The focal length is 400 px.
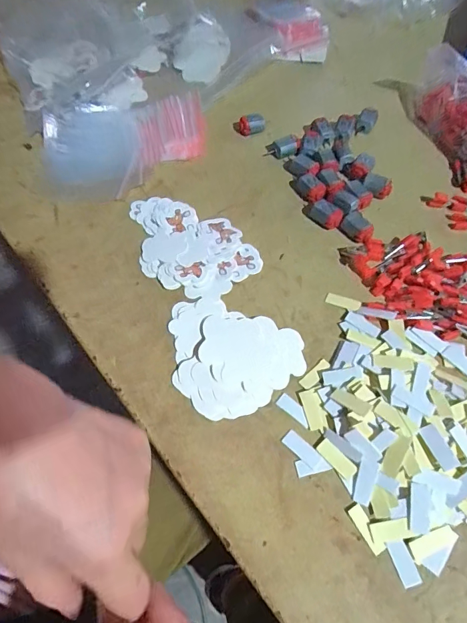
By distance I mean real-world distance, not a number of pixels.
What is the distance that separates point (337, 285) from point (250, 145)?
20.4 centimetres

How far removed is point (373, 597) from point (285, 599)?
5.1 centimetres

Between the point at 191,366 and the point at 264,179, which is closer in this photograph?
the point at 191,366

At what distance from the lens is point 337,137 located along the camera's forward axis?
434 millimetres

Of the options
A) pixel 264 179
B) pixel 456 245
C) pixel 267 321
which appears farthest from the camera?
pixel 264 179

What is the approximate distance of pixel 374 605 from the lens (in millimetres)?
228

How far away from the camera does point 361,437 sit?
0.856ft

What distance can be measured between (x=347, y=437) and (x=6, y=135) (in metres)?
0.479

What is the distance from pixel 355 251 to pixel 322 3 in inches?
22.83

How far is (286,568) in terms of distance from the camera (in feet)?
0.779

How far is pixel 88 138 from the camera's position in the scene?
0.429 meters

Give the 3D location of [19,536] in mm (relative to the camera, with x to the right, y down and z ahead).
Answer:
(-100, 105, 187)

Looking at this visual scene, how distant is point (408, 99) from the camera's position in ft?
1.540

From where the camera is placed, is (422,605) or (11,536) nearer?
(11,536)

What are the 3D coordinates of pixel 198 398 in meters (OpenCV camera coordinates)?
(-0.025, 0.063, 0.287)

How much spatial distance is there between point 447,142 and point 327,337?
280 millimetres

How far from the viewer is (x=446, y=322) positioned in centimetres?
31.4

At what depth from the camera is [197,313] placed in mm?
325

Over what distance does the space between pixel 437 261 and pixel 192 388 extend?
0.765 feet

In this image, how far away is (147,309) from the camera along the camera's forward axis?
33.0cm

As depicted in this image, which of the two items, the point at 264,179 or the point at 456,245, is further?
the point at 264,179

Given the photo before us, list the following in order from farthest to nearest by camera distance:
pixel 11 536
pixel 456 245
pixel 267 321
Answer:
pixel 456 245 → pixel 267 321 → pixel 11 536

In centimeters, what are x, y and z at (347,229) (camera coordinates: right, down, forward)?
(10.5, -7.6, 36.5)
